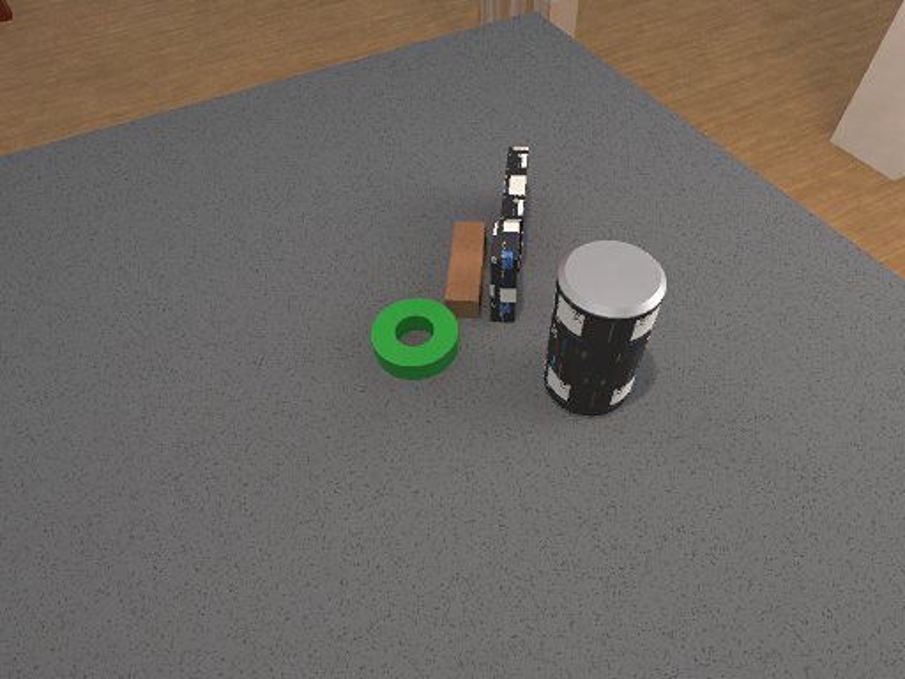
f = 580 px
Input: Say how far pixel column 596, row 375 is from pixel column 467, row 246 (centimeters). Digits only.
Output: 18.9
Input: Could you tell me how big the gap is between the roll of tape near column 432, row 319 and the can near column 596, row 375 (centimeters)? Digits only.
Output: 7.2
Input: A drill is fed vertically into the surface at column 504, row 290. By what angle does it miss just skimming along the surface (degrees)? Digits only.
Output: 0
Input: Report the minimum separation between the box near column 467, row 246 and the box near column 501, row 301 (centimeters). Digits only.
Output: 1.0
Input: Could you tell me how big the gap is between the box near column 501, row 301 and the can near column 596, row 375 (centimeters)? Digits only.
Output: 4.7
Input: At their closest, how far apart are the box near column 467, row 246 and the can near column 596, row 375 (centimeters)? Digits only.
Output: 7.3
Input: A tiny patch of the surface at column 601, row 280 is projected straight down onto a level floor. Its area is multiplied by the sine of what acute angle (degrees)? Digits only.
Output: 90
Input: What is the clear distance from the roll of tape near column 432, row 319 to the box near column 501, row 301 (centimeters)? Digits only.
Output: 3.1
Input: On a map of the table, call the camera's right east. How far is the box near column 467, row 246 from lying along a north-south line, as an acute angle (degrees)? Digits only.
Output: 9
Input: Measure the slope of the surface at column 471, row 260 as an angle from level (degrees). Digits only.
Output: 0
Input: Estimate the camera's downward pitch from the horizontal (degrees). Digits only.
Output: 52
